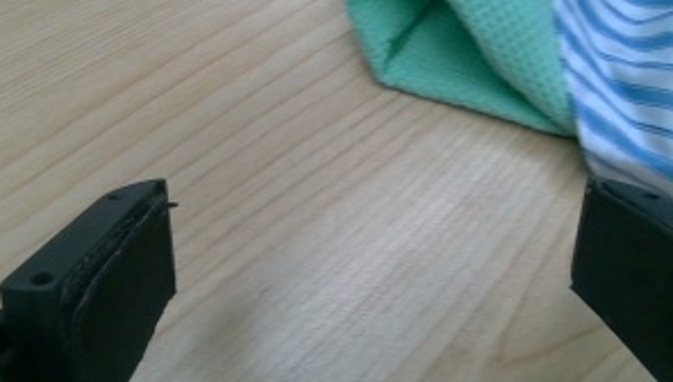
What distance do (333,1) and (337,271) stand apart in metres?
0.099

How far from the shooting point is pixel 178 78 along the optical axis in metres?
0.159

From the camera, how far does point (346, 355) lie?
11.8 centimetres

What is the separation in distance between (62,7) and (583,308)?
195 mm

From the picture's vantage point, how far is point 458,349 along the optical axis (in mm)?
118

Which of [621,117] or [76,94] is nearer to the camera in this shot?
[621,117]

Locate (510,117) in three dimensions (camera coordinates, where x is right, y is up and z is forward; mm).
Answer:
(51, 22, 145)

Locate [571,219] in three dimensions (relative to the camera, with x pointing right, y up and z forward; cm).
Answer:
(6.2, -0.7, 13.2)

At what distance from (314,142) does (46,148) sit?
82mm

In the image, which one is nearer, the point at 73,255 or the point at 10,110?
the point at 73,255

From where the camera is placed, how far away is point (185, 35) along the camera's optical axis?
0.167 meters

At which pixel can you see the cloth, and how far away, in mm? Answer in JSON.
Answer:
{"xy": [576, 39], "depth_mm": 142}

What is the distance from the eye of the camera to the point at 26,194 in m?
0.140

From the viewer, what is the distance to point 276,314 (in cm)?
12.3

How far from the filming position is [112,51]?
165 mm

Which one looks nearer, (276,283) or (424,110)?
(276,283)

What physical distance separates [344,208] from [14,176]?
0.098m

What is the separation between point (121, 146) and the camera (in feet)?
0.481
